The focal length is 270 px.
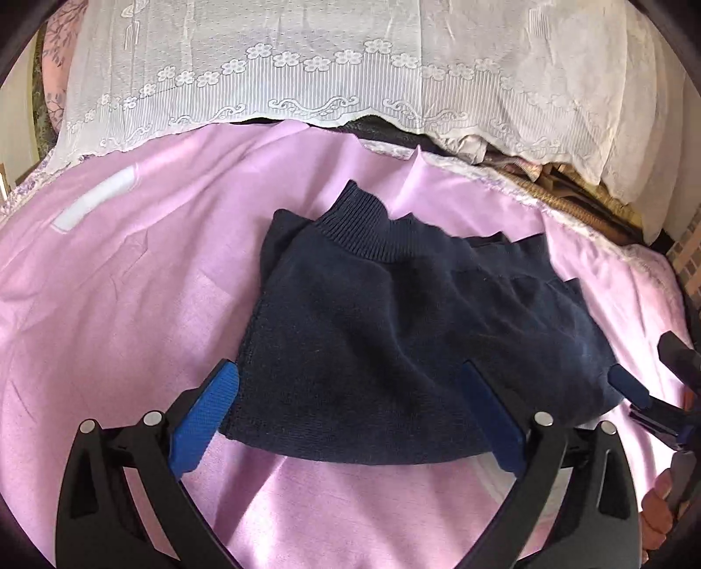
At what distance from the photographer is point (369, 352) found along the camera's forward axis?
15.2 cm

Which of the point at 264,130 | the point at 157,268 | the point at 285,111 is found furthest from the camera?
the point at 285,111

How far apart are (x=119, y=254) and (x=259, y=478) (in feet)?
0.72

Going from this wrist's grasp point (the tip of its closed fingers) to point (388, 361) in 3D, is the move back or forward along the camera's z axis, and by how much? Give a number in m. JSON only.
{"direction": "forward", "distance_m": 0.020}

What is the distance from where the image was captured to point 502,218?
1.094 ft

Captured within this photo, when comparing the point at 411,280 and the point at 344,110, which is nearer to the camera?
the point at 411,280

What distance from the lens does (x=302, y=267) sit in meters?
0.19

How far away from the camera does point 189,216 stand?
23.0 centimetres

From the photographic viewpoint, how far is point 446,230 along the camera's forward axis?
0.30m

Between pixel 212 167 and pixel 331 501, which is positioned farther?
pixel 212 167

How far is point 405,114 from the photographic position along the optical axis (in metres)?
0.46

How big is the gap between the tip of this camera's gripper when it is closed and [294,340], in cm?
3.4

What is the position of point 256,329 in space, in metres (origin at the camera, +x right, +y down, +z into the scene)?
(-0.051, 0.023, 0.144)

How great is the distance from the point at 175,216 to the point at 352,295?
20.2 cm

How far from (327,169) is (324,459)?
32.3 cm

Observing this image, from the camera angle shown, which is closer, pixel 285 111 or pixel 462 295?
pixel 462 295

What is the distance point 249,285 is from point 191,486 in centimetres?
13.5

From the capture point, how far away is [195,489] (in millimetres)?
83

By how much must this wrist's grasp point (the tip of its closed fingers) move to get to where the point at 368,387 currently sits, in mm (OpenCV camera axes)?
(11, 20, 10)

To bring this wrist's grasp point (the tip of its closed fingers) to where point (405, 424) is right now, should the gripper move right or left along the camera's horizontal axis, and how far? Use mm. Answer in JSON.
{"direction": "right", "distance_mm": 31}

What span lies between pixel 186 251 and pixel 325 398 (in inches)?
6.14

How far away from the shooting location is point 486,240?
0.939 ft

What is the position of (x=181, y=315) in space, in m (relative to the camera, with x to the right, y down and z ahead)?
(-0.103, 0.017, 0.144)

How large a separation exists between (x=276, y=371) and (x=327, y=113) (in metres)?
0.52

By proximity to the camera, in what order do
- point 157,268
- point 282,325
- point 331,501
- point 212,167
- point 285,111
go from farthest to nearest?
point 285,111, point 212,167, point 157,268, point 282,325, point 331,501

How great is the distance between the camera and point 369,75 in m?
0.41

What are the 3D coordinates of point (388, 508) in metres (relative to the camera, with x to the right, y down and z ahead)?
(0.021, 0.114, 0.103)
